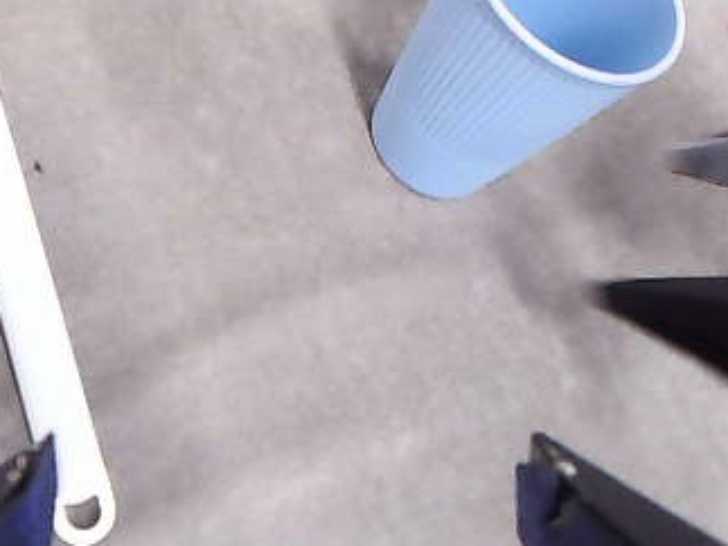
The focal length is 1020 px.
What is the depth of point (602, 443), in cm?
40.5
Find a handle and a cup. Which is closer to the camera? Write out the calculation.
Handle: pixel (21, 285), depth ≈ 32.8 cm
Cup: pixel (553, 14), depth ≈ 38.6 cm
Depths: 32.8 < 38.6
Closer to the camera: handle
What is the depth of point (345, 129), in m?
0.425
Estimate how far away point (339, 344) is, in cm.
38.0
